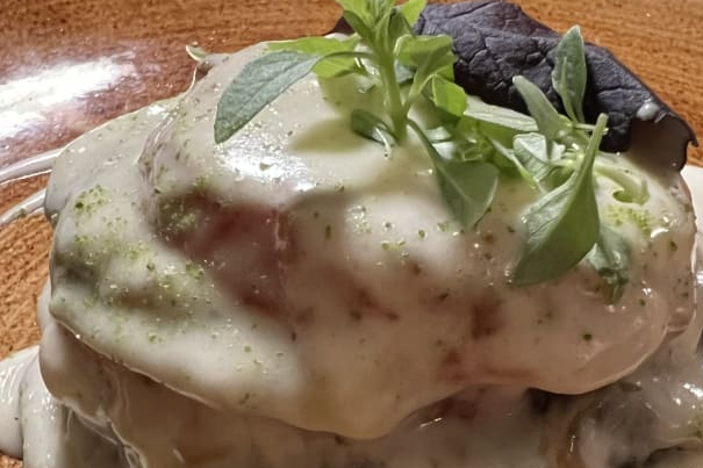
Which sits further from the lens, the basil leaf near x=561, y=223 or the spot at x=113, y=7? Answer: spot at x=113, y=7
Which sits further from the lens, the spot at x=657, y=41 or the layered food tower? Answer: spot at x=657, y=41
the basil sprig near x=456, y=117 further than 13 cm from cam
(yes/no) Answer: Yes
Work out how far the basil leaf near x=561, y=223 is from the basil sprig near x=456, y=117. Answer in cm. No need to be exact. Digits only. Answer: 2
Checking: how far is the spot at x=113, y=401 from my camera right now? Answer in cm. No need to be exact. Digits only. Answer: 23
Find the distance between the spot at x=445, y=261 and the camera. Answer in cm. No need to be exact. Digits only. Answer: 21
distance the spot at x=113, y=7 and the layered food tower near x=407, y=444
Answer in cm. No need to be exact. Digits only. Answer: 16
